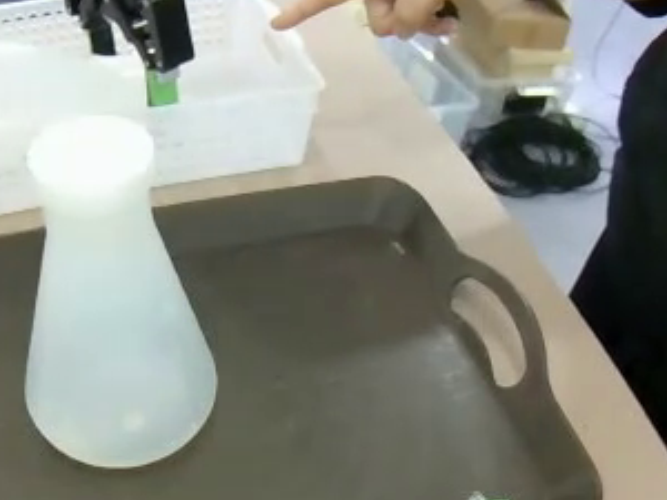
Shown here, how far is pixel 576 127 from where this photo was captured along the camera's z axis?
87.68 inches

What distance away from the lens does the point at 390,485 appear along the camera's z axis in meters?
0.411

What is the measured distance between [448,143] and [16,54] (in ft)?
1.142

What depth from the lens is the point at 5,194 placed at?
53.3 centimetres

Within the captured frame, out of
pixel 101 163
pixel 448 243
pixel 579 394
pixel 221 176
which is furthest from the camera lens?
pixel 221 176

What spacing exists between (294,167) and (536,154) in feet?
5.636

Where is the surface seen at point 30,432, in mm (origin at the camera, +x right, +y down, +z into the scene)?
(-165, 98, 408)

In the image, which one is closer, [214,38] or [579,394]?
[579,394]

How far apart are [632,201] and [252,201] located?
27.1cm

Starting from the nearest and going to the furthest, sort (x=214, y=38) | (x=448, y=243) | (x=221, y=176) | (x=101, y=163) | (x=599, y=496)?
(x=101, y=163)
(x=599, y=496)
(x=448, y=243)
(x=221, y=176)
(x=214, y=38)

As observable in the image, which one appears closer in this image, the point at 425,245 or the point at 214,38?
the point at 425,245

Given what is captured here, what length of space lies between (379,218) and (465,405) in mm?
160

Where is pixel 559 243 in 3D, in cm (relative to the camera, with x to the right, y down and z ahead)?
(58.2, -2.6, 202.7)

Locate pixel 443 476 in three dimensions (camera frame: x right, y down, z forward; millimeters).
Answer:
(61, 120, 419)

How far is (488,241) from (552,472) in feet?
0.643

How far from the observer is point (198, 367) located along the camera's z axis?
39.3 cm

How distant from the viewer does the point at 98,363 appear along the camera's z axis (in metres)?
0.352

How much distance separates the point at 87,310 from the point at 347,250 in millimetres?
238

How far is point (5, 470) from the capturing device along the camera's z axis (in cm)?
38.9

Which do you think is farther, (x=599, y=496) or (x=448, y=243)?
(x=448, y=243)

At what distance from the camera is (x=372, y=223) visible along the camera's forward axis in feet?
1.852

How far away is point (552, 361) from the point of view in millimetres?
493

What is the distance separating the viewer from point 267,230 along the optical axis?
0.540 meters
